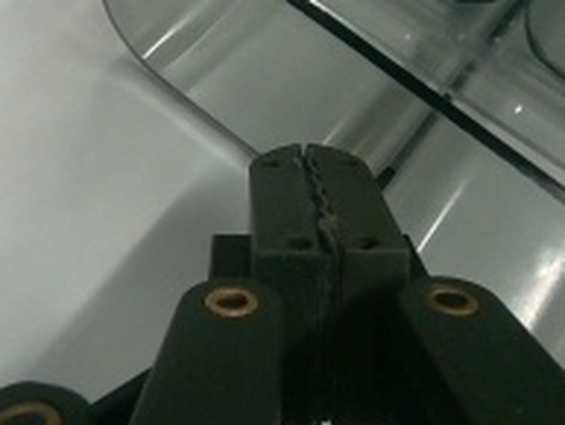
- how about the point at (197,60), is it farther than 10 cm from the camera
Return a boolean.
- True
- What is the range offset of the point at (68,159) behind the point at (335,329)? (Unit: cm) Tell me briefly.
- That's about 3.7 cm.
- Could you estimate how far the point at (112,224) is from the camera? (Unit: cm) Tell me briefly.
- Roughly 11.4 cm.
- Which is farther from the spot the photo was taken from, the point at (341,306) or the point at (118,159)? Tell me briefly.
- It would be the point at (118,159).
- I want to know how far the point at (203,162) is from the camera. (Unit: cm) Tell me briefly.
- Roughly 12.1 cm.
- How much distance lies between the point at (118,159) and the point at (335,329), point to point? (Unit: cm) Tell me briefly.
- My estimate is 5.9 cm.
